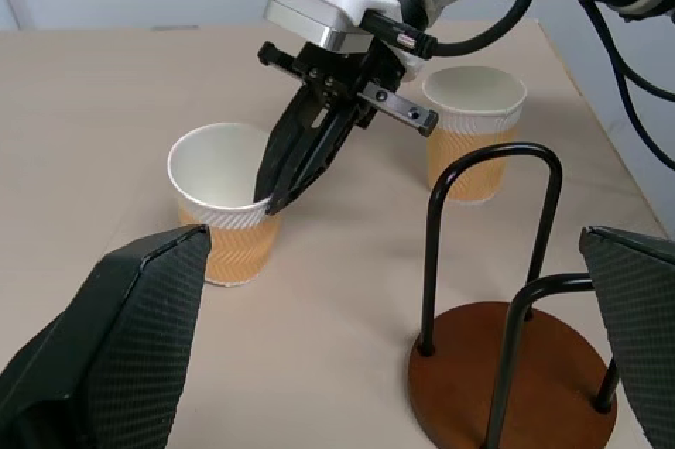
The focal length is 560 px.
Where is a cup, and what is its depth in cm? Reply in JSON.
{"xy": [222, 229], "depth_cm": 33.0}
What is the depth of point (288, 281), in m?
0.361
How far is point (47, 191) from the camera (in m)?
0.459
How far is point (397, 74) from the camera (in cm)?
32.6
